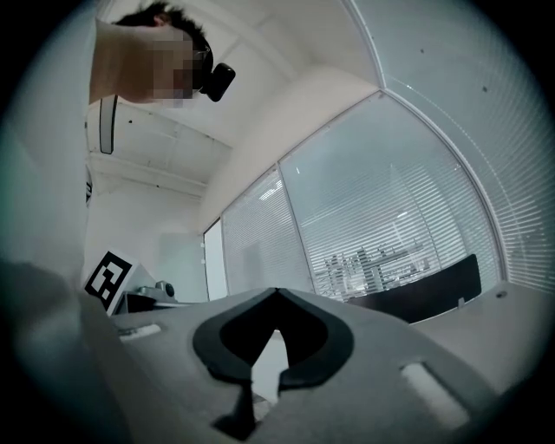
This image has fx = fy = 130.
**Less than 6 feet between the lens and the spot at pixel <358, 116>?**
Yes

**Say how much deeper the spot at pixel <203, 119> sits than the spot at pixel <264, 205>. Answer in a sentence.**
From the camera, the spot at pixel <203, 119> is more distant than the spot at pixel <264, 205> by 0.8 feet.

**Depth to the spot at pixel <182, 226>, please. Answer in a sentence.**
The range from the camera to the spot at pixel <182, 226> is 7.0 feet.

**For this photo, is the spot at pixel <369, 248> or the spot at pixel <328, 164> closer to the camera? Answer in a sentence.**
In the depth comparison of the spot at pixel <369, 248> and the spot at pixel <328, 164>, the closer one is the spot at pixel <369, 248>.

